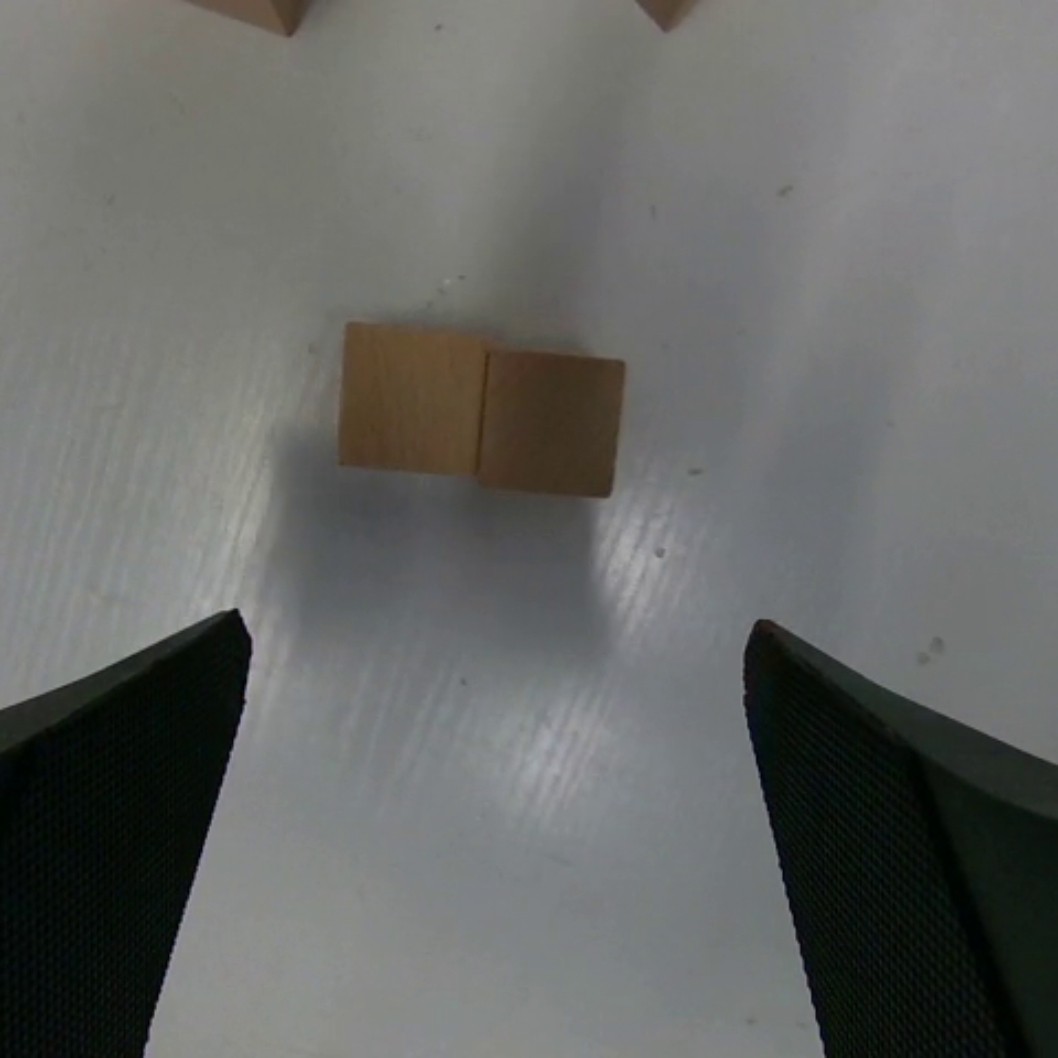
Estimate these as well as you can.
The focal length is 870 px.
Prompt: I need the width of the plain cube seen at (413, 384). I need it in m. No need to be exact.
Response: 0.03 metres

